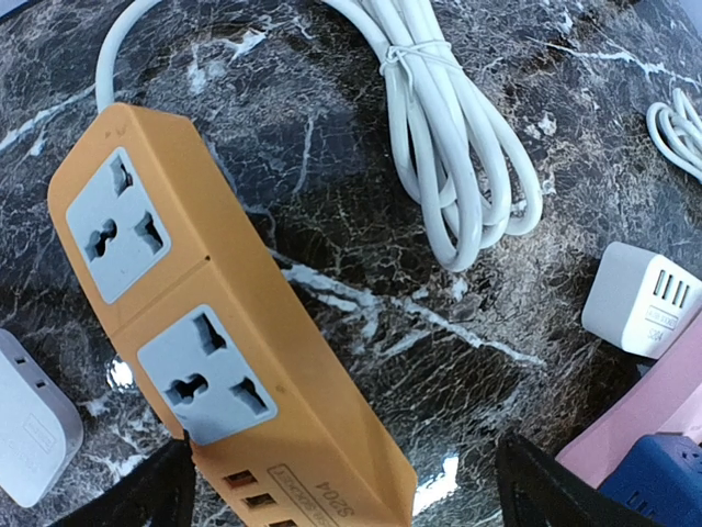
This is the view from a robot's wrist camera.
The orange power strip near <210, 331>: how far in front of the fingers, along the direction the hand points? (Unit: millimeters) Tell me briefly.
I'd say 13mm.

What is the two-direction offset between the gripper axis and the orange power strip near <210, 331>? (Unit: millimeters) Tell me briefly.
Shift 36mm left and 35mm up.

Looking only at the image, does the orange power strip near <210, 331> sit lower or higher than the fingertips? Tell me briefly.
In the image, the orange power strip near <210, 331> appears higher than the fingertips.

